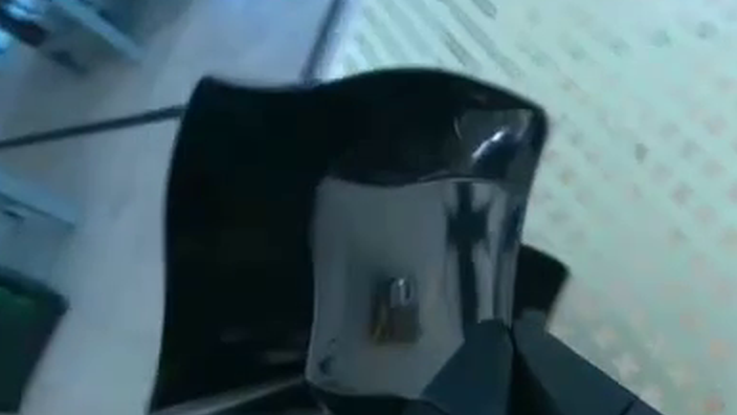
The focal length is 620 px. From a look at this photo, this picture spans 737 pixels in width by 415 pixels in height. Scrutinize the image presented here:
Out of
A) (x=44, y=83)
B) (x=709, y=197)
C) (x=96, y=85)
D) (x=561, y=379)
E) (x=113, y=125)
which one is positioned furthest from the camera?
(x=44, y=83)

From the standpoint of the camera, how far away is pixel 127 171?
2.91 metres

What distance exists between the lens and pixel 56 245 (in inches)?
117.72

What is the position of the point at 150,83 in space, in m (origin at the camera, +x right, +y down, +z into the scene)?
(-1.033, -0.593, 3.191)

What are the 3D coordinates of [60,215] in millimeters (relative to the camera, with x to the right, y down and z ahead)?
(-1390, 42, 3039)

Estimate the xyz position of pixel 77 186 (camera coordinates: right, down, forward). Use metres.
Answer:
(-1.363, -0.093, 3.158)

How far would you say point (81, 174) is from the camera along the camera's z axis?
320.0 cm

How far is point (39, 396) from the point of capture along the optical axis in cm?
246.1

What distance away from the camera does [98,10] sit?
370.8cm

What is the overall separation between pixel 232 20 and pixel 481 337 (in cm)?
304.5

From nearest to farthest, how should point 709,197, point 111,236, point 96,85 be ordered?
point 709,197 → point 111,236 → point 96,85

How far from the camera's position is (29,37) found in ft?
12.21

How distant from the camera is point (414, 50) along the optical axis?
298 millimetres

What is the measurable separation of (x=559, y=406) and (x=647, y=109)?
162 millimetres

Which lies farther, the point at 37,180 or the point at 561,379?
the point at 37,180

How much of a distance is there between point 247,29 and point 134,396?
157.7 centimetres

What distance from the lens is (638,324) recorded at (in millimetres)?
170

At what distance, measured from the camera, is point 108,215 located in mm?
2826

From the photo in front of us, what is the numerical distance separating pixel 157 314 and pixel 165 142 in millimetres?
878

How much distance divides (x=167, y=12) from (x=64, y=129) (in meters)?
0.85

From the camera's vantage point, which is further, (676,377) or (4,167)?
(4,167)

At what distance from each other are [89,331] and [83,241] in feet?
1.73

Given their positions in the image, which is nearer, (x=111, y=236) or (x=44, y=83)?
(x=111, y=236)
